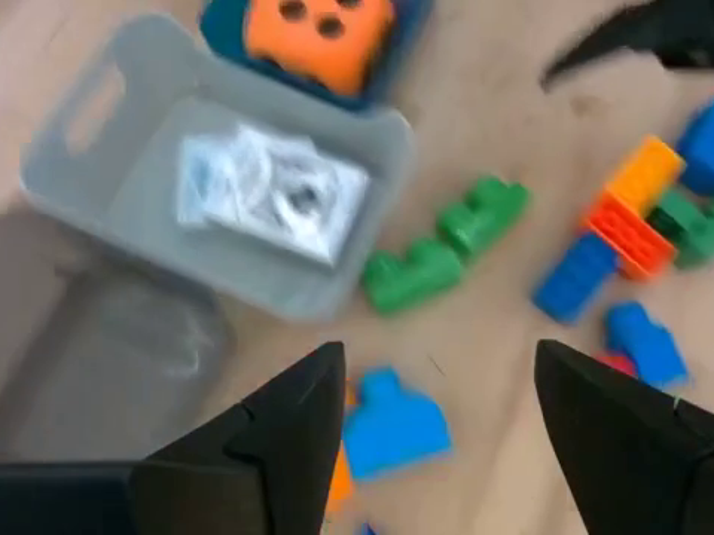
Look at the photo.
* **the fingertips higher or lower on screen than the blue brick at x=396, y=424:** higher
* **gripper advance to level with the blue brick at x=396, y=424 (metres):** 0.149
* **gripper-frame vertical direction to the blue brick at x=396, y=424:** down
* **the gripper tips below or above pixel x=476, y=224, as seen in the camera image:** below
